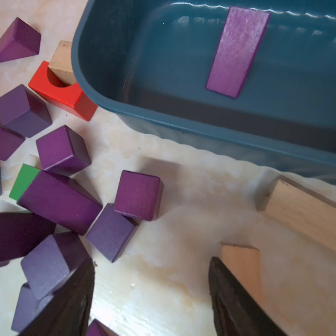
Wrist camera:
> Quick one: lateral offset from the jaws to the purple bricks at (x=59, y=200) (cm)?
left: 7.2
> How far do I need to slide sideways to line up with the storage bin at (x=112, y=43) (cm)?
left: 3.4
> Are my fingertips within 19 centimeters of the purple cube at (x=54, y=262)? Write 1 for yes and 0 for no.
1
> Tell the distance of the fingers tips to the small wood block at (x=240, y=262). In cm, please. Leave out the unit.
6.9
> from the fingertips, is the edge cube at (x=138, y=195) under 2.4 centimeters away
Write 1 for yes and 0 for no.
0
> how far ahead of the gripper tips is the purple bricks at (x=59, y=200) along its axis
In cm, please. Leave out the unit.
5.7
